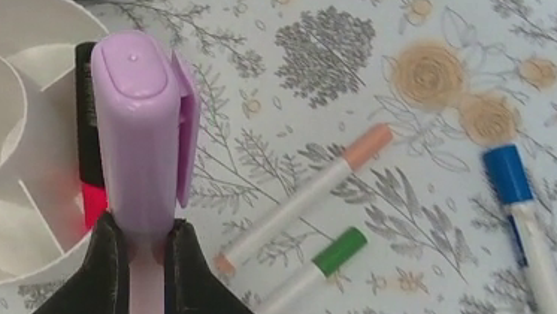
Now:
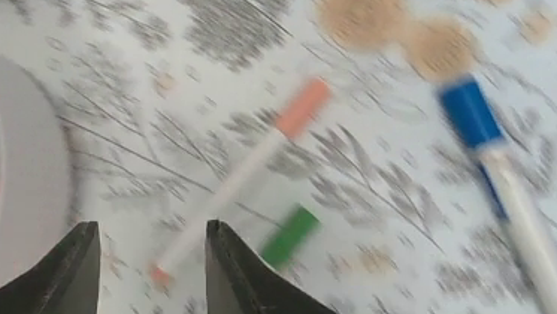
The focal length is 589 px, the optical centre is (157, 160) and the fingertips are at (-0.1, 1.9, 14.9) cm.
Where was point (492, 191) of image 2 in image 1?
[518, 241]
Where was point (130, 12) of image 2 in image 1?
[232, 44]
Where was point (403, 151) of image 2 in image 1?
[446, 196]
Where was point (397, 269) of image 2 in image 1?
[427, 293]
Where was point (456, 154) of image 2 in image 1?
[490, 206]
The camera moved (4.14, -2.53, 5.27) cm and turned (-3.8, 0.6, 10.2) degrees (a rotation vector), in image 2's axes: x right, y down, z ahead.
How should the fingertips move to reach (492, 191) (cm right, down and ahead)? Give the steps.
Same point in image 1: (518, 241)
Lens distortion: small
With the camera's turn undone = (518, 241) rotated by (3.8, -0.6, -10.2) degrees = (514, 137)
Parallax in y = 137 - 191 = -54 px
Pixels from centre = 137 - 160 = -23 px
Depth = (focal length * move down - pixels from centre * move ahead) / parallax = (589 * (-2.53) - (-23) * 5.27) / (-54) = (-1490.17 - (-121.21)) / (-54) = -1368.96 / (-54) = 25.4 cm
Right of the camera: about 14.6 cm
Down from the camera: about 1.3 cm
From the fingertips = (right, down, depth) - fingertips = (14.6, 1.3, 25.4) - (-0.1, 1.9, 14.9) = (14.7, -0.6, 10.5) cm
Between the fingers? no
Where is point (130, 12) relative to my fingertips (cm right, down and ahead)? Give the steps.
Same point in image 1: (232, 44)
Lens distortion: small
With the camera's turn undone = (232, 44) rotated by (3.8, -0.6, -10.2) degrees = (201, -8)
Parallax in x = 201 - 130 = 71 px
Pixels from centre = 201 - 157 = 44 px
Depth = (focal length * move right - pixels from centre * move ahead) / parallax = (589 * 4.14 - 44 * 5.27) / 71 = (2438.46 - 231.88) / 71 = 2206.58 / 71 = 31.1 cm
Right of the camera = (x - centre x) * depth / focal length = (130 - 157) * 31.1 / 589 = -1.4 cm
Down from the camera = (y - centre y) * depth / focal length = (12 - 160) * 31.1 / 589 = -7.8 cm
From the fingertips = (right, down, depth) - fingertips = (-1.4, -7.8, 31.1) - (-0.1, 1.9, 14.9) = (-1.3, -9.7, 16.2) cm
Between the fingers? no
